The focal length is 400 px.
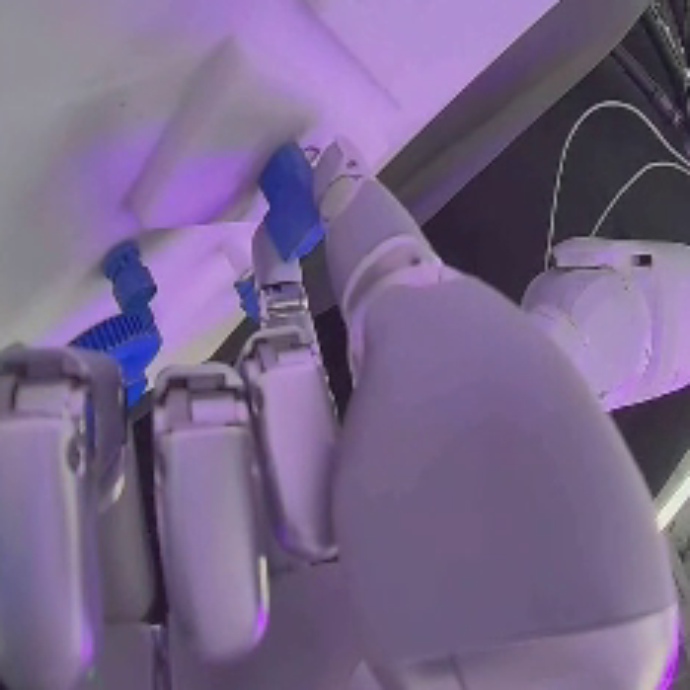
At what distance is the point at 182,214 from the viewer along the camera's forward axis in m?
0.117

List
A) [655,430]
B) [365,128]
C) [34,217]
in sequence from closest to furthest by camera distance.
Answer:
[34,217], [365,128], [655,430]

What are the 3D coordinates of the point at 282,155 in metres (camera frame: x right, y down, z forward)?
(-0.021, -0.049, 0.124)

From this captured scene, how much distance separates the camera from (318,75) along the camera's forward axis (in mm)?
114

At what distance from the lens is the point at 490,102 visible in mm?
279

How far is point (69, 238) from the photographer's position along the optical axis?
0.095 meters

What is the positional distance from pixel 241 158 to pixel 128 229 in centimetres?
4.0

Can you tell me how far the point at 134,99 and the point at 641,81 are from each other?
2.426 feet

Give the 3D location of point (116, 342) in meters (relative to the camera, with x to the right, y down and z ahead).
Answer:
(-0.092, 0.000, 0.147)

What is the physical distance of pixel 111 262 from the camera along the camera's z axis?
119 mm

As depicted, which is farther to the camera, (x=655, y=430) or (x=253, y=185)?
(x=655, y=430)

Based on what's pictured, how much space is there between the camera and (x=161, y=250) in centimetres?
14.1

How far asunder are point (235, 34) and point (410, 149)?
0.187 metres

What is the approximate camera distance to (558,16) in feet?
0.669

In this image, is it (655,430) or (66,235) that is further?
(655,430)

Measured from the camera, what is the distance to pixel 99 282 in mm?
124

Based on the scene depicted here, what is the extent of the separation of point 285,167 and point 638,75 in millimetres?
693
